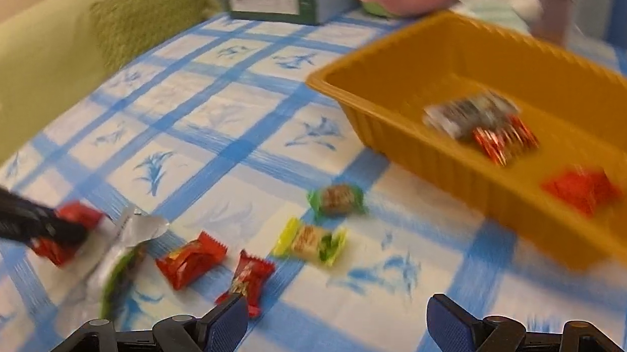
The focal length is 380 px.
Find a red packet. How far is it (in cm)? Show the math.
Location: (196, 258)
Edges: (184, 244), (202, 275)
Span in the image = √((202 − 184)² + (275 − 244)²) = 36 px
Physical span ≈ 2.3 cm
Depth = focal length × physical span ÷ span in the image = 380 × 2.3 ÷ 36 = 24.3 cm
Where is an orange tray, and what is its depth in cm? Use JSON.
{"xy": [588, 117], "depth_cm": 29.4}
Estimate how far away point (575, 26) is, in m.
0.514
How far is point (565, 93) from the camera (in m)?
0.303
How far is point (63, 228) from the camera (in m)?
0.213
